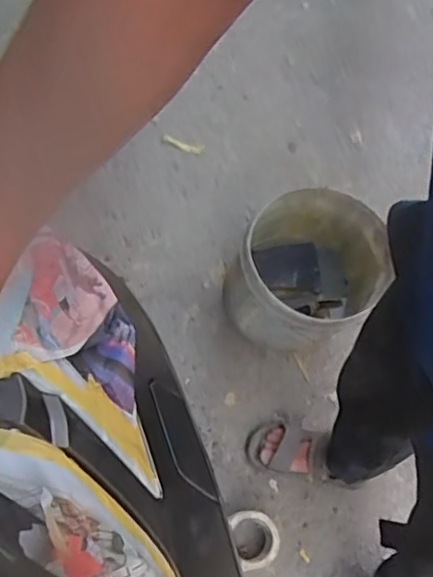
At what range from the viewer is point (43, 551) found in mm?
383

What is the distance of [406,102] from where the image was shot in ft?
5.378

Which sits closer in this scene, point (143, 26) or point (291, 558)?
point (143, 26)

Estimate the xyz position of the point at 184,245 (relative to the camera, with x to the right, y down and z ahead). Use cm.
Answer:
(-6.9, -8.8, 133.4)

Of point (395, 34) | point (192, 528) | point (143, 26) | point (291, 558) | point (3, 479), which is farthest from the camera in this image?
point (395, 34)

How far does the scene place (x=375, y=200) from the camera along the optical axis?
155.0 centimetres

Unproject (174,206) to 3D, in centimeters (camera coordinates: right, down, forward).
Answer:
(-8.8, -16.7, 133.0)

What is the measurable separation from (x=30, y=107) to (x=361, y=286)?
99.8 centimetres

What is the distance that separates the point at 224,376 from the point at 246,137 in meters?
0.526

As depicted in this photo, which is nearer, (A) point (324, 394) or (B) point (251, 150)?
(A) point (324, 394)

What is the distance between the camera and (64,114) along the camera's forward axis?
1.113ft

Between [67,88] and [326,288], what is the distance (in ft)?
3.182

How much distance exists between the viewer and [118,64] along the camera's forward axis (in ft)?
1.097

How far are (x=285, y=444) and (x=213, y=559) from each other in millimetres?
600

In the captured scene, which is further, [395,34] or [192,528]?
[395,34]

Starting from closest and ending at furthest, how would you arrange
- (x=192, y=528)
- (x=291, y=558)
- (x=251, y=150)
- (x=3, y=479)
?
(x=3, y=479) < (x=192, y=528) < (x=291, y=558) < (x=251, y=150)

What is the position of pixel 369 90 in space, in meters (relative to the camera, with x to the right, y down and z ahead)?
(0.363, -0.466, 1.596)

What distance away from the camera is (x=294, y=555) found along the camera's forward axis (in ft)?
3.775

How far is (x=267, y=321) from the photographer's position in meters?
1.136

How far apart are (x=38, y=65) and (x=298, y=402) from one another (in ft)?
3.362

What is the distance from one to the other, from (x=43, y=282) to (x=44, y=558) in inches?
8.12

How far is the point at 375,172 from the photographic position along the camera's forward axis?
61.76 inches

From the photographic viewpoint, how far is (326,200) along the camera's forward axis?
1.201m
